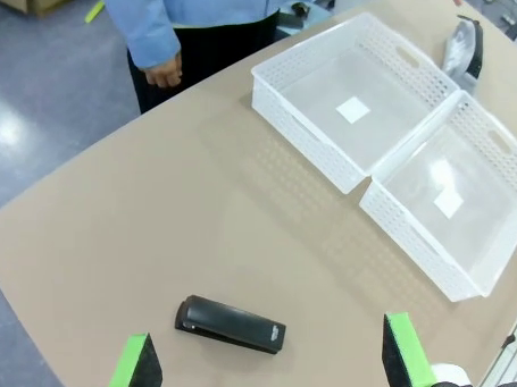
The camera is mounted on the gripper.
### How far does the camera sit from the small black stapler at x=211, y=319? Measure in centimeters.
40.8 cm.

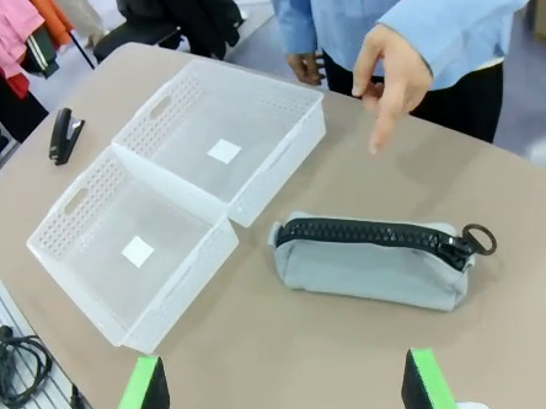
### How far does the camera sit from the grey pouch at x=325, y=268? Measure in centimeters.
53.2 cm.

